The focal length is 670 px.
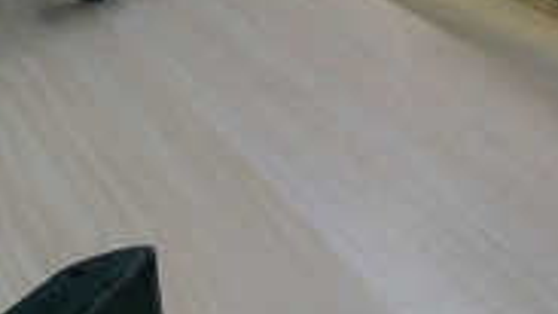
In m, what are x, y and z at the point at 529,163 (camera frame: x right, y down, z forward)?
(0.066, 0.001, 0.169)

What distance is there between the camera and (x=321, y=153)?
19.2 cm

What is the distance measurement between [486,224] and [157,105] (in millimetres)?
117

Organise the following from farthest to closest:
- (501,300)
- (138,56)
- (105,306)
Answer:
(138,56) → (501,300) → (105,306)

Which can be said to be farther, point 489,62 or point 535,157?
point 489,62

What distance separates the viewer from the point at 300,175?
189 millimetres

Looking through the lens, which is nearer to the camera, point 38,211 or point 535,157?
point 535,157

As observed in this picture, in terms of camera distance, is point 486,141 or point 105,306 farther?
point 486,141

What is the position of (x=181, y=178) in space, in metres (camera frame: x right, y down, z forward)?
(-0.027, 0.007, 0.201)

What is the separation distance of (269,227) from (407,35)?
0.276ft

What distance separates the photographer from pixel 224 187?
0.194 meters

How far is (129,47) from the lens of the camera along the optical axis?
255mm

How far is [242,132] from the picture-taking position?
0.208 meters

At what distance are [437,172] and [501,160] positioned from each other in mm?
18

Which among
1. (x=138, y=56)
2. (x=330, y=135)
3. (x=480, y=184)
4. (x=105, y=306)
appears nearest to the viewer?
(x=105, y=306)

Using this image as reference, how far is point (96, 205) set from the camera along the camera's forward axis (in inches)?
7.96

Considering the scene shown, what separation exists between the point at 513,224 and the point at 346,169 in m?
0.050

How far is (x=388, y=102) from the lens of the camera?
20.0 cm

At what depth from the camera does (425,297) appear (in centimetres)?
15.1

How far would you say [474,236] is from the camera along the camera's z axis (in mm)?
158

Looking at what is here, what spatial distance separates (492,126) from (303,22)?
0.278 feet

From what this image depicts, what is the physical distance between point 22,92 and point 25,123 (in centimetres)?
1.7

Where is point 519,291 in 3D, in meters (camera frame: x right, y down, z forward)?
(0.055, 0.031, 0.144)
